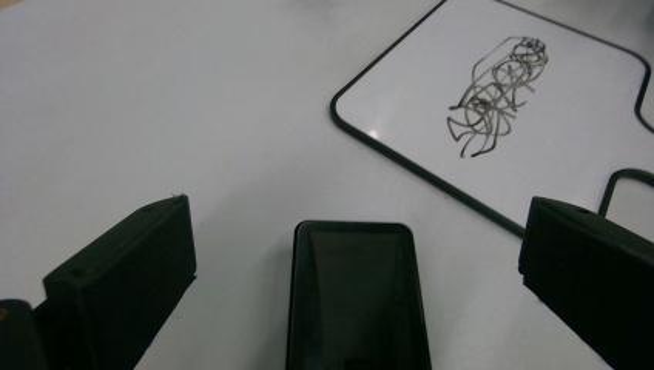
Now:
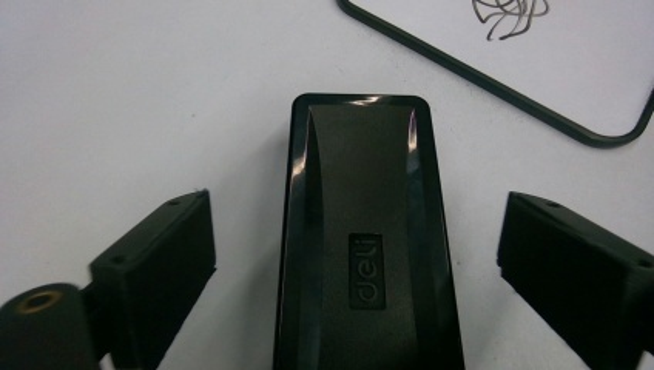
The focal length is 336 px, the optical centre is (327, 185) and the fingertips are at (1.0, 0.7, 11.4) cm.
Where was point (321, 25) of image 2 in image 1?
[317, 138]
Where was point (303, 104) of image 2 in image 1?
[304, 230]
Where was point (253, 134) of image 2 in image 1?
[256, 245]
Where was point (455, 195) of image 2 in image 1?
[437, 306]
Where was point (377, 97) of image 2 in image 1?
[368, 225]
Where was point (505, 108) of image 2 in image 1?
[478, 220]
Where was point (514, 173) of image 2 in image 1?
[488, 284]
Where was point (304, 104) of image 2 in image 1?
[306, 230]
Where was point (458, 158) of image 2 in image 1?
[439, 268]
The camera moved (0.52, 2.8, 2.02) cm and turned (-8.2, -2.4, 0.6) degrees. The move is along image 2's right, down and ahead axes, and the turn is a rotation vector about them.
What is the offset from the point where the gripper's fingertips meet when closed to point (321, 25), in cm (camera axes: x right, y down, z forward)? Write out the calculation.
Same point in image 1: (317, 138)
Lens distortion: small
Without the rotation = (317, 138) rotated by (8.2, 2.4, -0.6) degrees = (330, 88)
Shift in y = 88 - 25 = 63 px
Pixels from centre = 88 - 185 = -97 px
Depth = (focal length * move down - pixels from centre * move ahead) / shift = (336 * 2.8 - (-97) * 2.02) / 63 = (940.8 - (-195.94)) / 63 = 1136.74 / 63 = 18.0 cm
Right of the camera = (x - centre x) * depth / focal length = (321 - 327) * 18.0 / 336 = -0.3 cm
Down from the camera = (y - centre y) * depth / focal length = (25 - 185) * 18.0 / 336 = -8.6 cm
Offset = (right, down, depth) - fingertips = (-0.3, -8.6, 18.0) - (1.0, 0.7, 11.4) = (-1.3, -9.3, 6.6) cm
Between the fingers? no
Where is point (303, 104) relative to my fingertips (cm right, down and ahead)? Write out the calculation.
Same point in image 1: (304, 230)
Lens distortion: small
Without the rotation = (304, 230) rotated by (8.2, 2.4, -0.6) degrees = (318, 182)
Shift in y = 182 - 104 = 78 px
Pixels from centre = 182 - 185 = -3 px
Depth = (focal length * move down - pixels from centre * move ahead) / shift = (336 * 2.8 - (-3) * 2.02) / 78 = (940.8 - (-6.06)) / 78 = 946.86 / 78 = 12.1 cm
Right of the camera = (x - centre x) * depth / focal length = (303 - 327) * 12.1 / 336 = -0.9 cm
Down from the camera = (y - centre y) * depth / focal length = (104 - 185) * 12.1 / 336 = -2.9 cm
Offset = (right, down, depth) - fingertips = (-0.9, -2.9, 12.1) - (1.0, 0.7, 11.4) = (-1.9, -3.6, 0.7) cm
Between the fingers? no
